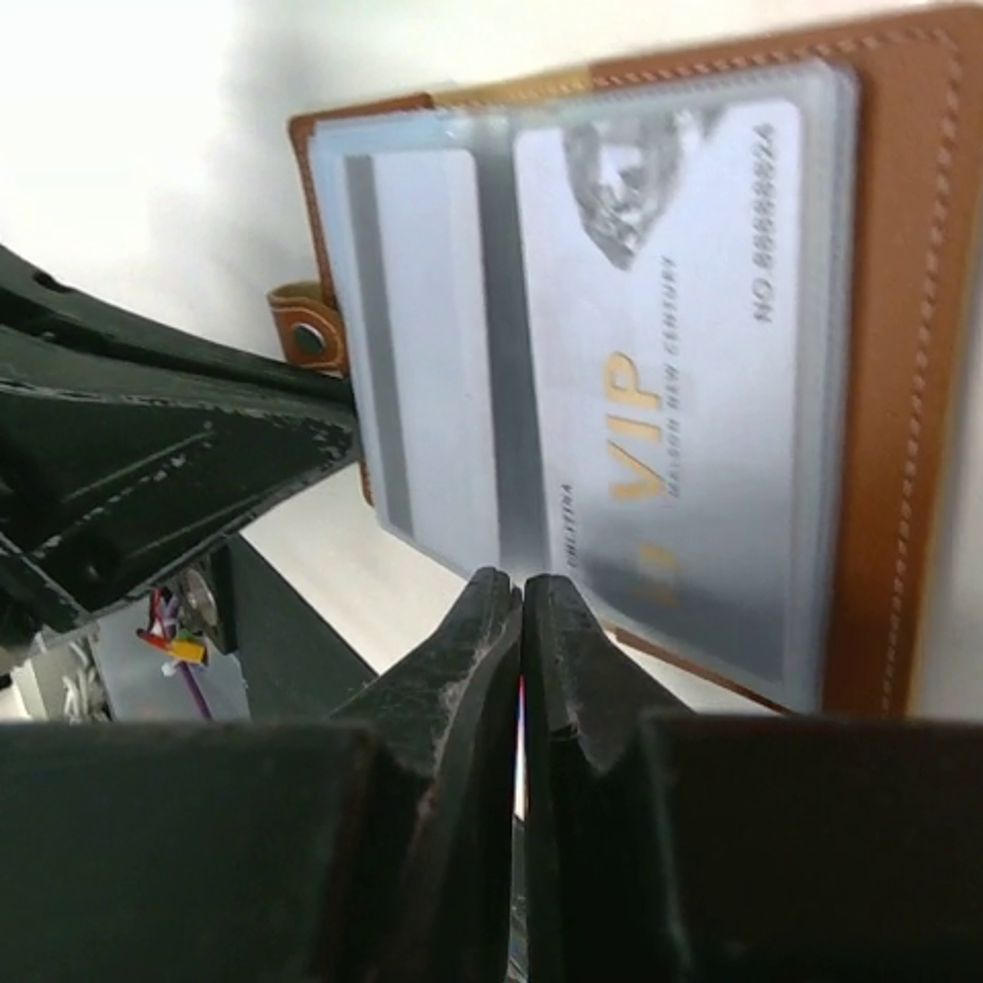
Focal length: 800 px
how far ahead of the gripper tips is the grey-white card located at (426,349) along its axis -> 5.0 cm
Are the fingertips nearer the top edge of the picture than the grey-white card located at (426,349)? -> no
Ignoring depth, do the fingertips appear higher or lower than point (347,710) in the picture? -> higher
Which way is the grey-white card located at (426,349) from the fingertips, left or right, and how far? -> 2.0 cm left
